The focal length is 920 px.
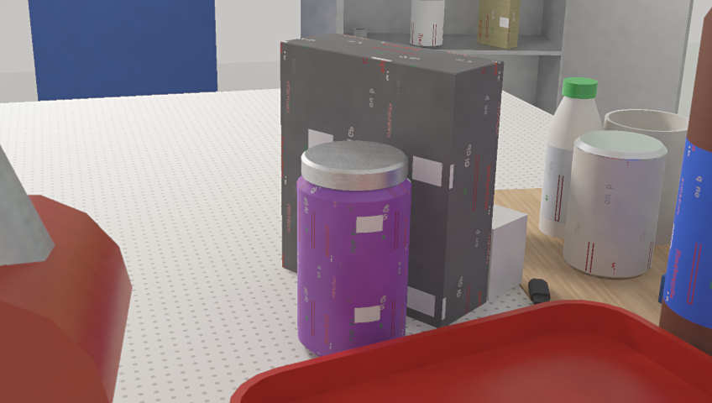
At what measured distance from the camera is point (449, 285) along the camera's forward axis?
67.5 cm

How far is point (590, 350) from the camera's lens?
2.114 ft

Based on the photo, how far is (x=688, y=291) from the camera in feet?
1.989

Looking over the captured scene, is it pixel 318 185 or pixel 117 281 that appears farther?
pixel 318 185

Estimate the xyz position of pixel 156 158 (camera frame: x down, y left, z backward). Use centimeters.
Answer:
(-5.0, 23.0, -106.4)

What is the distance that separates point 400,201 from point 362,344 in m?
0.102

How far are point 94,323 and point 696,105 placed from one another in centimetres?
40.7

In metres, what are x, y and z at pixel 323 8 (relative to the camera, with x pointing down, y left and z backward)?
(-0.384, 0.064, -1.837)

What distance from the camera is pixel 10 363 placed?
324 millimetres

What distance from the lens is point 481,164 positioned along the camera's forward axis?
669 millimetres

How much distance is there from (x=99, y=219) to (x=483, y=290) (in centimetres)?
38.3

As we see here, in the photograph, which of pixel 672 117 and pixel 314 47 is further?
pixel 672 117

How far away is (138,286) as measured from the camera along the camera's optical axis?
741 mm

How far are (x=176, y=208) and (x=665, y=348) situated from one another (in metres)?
0.491

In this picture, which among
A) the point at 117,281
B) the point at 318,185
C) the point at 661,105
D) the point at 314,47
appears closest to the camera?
the point at 117,281

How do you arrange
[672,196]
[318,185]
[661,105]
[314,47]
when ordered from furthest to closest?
[661,105] → [672,196] → [314,47] → [318,185]

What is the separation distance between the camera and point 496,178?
3.339 feet

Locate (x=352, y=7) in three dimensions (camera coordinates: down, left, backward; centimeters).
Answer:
(-47.0, 0.9, -223.7)

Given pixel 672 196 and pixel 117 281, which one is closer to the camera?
pixel 117 281

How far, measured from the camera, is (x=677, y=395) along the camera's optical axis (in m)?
0.591

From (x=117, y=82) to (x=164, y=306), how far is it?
180.9 cm

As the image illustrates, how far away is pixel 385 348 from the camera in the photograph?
59.8 cm

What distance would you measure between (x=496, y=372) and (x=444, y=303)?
7.8 centimetres
